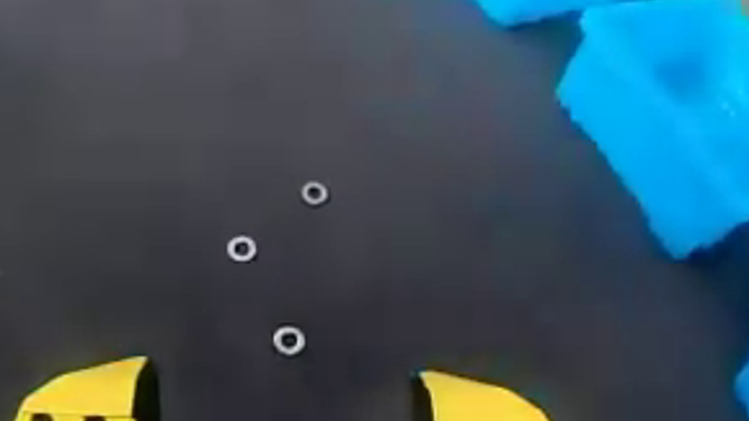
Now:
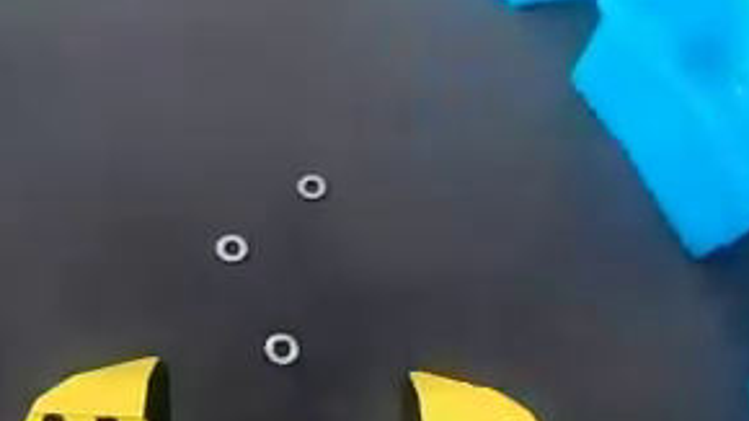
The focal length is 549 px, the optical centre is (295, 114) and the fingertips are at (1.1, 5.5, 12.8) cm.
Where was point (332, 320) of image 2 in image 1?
[339, 318]
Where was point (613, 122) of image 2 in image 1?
[597, 135]
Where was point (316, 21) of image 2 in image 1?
[316, 42]
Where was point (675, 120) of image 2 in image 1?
[655, 131]
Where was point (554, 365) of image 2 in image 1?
[545, 359]
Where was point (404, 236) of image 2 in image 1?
[402, 240]
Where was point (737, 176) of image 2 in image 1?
[714, 183]
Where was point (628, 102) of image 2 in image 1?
[611, 116]
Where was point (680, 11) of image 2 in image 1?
[660, 30]
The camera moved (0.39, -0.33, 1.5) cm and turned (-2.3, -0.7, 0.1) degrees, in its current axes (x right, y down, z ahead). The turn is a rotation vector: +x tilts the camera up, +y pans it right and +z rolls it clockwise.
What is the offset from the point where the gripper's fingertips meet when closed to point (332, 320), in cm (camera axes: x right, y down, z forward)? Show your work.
Same point in image 1: (339, 318)
Lens distortion: small
Corrected for the turn = (339, 318) rotated by (2.3, 0.7, -0.1) degrees = (345, 293)
Shift in y = 293 - 320 = -27 px
Pixels from centre = 293 - 114 = 179 px
Depth = (focal length · move down - pixels from centre · move ahead) / shift = (549 · (-0.33) - 179 · 1.5) / (-27) = (-181.17 - 268.5) / (-27) = -449.67 / (-27) = 16.7 cm
Right of the camera ≈ 1.2 cm
Down from the camera ≈ 6.6 cm
From the fingertips = (right, down, depth) - fingertips = (1.2, 6.6, 16.7) - (1.1, 5.5, 12.8) = (0.1, 1.1, 3.9) cm
Would the fingertips close on that exact spot? no
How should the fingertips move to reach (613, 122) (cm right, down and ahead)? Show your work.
Same point in image 1: (597, 135)
Lens distortion: too large to triangulate
Estimated depth ≈ 21.9 cm
Right of the camera ≈ 14.4 cm
Down from the camera ≈ 0.4 cm
From the fingertips = (right, down, depth) - fingertips = (14.4, 0.4, 21.9) - (1.1, 5.5, 12.8) = (13.3, -5.1, 9.1) cm
Would the fingertips close on that exact spot? no
